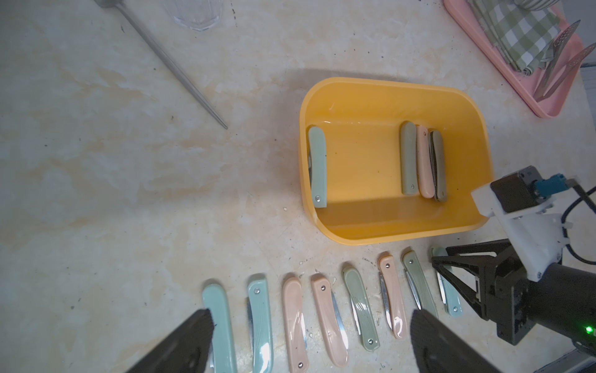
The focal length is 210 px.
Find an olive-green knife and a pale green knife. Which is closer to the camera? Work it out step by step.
Olive-green knife: pixel (408, 158), depth ≈ 28.9 cm
Pale green knife: pixel (318, 166), depth ≈ 25.8 cm
Depths: 25.8 < 28.9
Closer: pale green knife
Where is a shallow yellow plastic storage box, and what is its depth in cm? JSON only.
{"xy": [386, 85], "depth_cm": 23.1}
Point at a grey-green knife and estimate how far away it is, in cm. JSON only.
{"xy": [439, 167], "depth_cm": 29.5}
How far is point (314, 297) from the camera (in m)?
0.247
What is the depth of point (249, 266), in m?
0.237
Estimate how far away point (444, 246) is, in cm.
30.3
